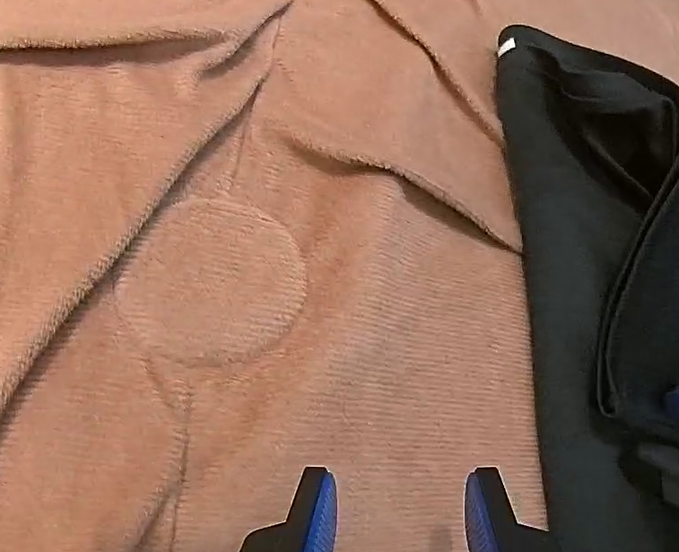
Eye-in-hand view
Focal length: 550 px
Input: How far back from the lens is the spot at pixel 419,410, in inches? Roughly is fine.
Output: It's roughly 6 in from the lens.
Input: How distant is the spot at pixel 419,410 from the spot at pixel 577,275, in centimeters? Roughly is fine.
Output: approx 9 cm
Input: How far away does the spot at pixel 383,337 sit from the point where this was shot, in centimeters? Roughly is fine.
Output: Roughly 16 cm from the viewpoint.
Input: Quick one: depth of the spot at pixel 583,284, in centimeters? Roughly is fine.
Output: Around 19 cm.
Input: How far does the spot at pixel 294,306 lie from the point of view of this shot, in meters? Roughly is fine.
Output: Looks like 0.16 m.
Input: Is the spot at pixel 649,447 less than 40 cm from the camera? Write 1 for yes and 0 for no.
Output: 1
